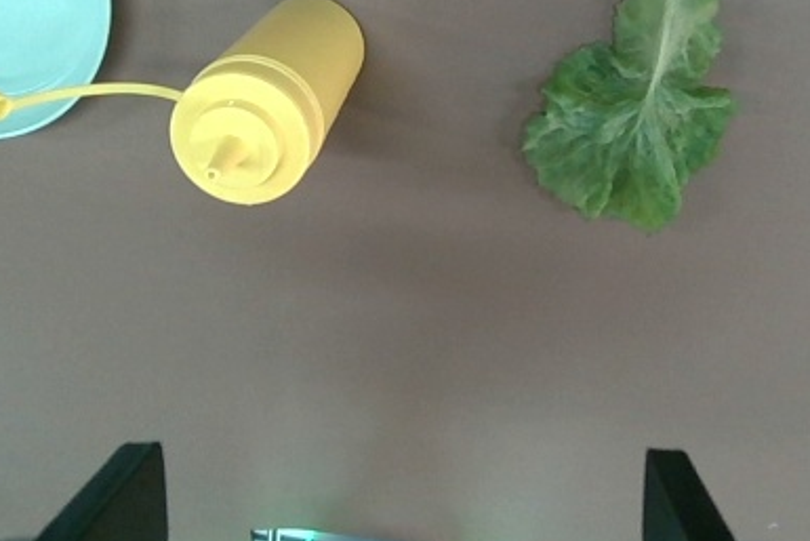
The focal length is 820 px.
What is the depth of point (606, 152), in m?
0.504
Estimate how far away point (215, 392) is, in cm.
61.0
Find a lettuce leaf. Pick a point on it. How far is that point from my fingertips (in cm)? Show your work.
Where the fingertips would meet: pixel (412, 469), depth ≈ 16.4 cm
Lettuce leaf: pixel (625, 125), depth ≈ 49.2 cm
Forward = object depth - fingertip depth = 49.2 - 16.4 = 32.8 cm
Right of the fingertips ≈ 10.7 cm
Down from the fingertips ≈ -8.8 cm
Distance = √(forward² + right² + down²) = √(32.8² + 10.7² + (-8.8)²) = 35.6 cm
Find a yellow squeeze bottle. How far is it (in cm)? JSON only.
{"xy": [253, 121], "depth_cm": 33.7}
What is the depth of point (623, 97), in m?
0.490
